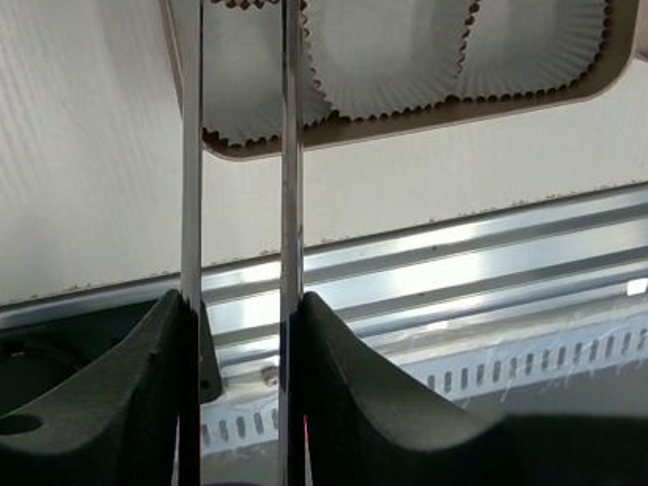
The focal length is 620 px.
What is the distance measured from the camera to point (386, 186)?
1.076 ft

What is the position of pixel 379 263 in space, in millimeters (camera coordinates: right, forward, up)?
(30, 349, -11)

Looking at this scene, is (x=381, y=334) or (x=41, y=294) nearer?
(x=41, y=294)

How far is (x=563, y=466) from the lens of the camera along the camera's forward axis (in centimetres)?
3.5

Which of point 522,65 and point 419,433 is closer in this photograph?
point 419,433

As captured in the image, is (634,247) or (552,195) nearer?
(552,195)

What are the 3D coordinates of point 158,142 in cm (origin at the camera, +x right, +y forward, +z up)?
(-7.9, 28.6, 4.8)

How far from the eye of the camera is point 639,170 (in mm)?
363

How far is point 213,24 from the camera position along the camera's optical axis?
0.864 ft

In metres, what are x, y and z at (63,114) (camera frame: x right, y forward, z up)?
(-0.119, 0.269, 0.059)

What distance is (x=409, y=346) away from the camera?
38.2 centimetres

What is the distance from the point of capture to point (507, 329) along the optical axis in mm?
394

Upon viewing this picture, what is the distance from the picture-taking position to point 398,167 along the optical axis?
1.064 ft

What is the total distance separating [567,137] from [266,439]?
0.248m

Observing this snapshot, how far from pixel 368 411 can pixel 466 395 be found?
35.2 centimetres

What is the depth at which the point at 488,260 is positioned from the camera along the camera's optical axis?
0.366 meters

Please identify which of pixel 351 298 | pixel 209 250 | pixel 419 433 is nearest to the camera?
pixel 419 433

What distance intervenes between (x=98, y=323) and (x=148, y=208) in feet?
0.238

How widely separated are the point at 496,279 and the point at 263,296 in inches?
5.43

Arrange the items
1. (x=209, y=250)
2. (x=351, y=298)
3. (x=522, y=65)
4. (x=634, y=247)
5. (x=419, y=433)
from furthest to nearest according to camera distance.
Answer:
(x=634, y=247) → (x=351, y=298) → (x=209, y=250) → (x=522, y=65) → (x=419, y=433)

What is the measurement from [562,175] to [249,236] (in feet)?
0.572

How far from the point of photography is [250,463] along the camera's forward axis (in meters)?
0.396

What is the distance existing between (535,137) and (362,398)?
0.927ft
